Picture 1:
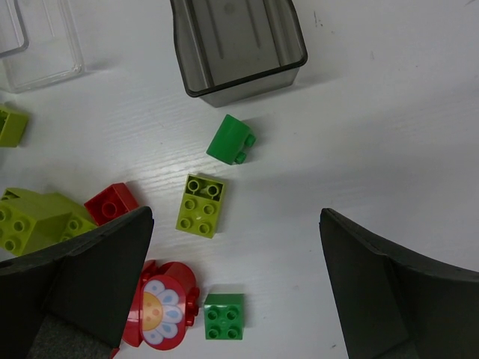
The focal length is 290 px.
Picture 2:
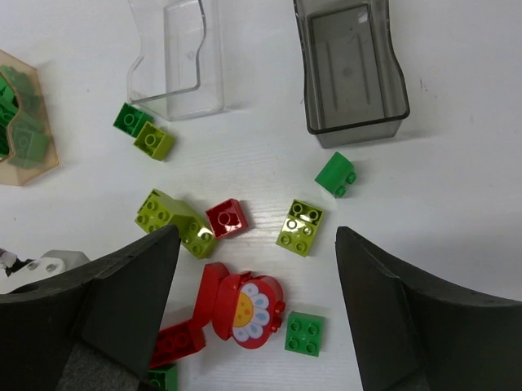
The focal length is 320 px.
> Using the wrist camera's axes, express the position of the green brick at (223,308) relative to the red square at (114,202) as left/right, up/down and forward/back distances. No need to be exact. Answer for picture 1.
9 cm right; 9 cm down; 0 cm forward
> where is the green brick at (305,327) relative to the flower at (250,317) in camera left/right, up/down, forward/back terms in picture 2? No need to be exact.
5 cm right; 1 cm down; 0 cm back
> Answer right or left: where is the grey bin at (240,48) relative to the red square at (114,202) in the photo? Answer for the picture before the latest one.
Right
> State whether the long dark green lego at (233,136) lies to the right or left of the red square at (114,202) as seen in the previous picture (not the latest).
Right
